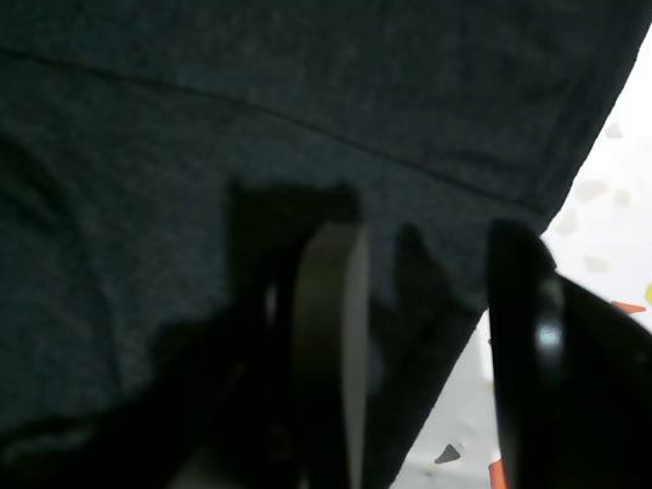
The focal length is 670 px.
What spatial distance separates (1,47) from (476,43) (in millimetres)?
138

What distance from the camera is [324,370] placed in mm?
86

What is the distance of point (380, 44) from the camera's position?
0.215 metres

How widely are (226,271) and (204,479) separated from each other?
0.130 meters

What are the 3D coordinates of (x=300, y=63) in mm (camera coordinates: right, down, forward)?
(-7, -55, 210)

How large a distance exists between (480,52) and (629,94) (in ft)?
0.194

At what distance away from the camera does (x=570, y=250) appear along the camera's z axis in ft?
0.720

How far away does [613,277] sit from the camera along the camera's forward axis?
0.725 ft

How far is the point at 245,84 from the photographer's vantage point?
8.14 inches

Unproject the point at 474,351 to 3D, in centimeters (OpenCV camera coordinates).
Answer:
(4.9, 3.5, 21.3)

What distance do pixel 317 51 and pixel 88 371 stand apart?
0.115m

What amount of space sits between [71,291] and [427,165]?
110 mm

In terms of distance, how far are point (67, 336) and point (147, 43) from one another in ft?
0.282

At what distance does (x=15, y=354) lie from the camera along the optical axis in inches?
7.52

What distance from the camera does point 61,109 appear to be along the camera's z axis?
19.8 centimetres

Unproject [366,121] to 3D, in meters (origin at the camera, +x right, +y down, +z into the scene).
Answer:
(0.013, -0.038, 0.210)

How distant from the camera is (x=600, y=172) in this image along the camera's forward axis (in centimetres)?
22.5

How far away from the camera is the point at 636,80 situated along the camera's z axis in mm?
231
